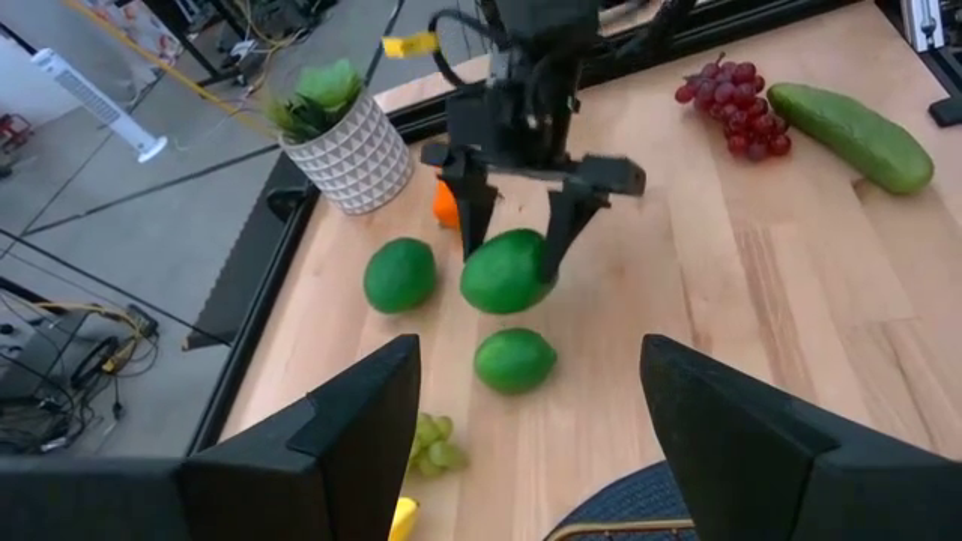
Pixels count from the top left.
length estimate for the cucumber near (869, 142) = 151 mm.
